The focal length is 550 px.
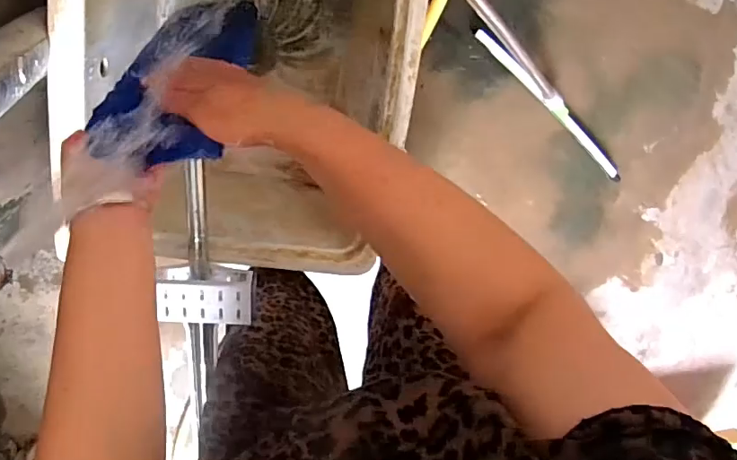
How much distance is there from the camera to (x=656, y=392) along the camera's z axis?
0.243m

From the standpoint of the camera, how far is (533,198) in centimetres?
118.2

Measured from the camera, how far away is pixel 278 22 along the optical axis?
2.561 ft

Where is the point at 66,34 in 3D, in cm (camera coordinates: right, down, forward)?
(-29.8, -21.2, 48.4)

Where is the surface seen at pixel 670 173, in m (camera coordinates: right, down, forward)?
(0.778, -0.153, 1.238)

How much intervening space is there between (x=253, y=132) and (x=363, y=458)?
0.232m

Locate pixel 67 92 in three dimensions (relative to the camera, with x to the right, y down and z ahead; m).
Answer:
(-0.309, -0.154, 0.509)

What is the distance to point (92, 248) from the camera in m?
0.336

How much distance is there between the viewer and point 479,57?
1.056 meters

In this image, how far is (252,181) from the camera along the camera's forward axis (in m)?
0.828

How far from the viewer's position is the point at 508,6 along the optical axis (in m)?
1.011

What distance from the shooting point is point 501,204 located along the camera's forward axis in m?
1.179

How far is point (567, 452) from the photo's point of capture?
0.688 feet

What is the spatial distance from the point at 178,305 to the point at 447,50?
0.723 m
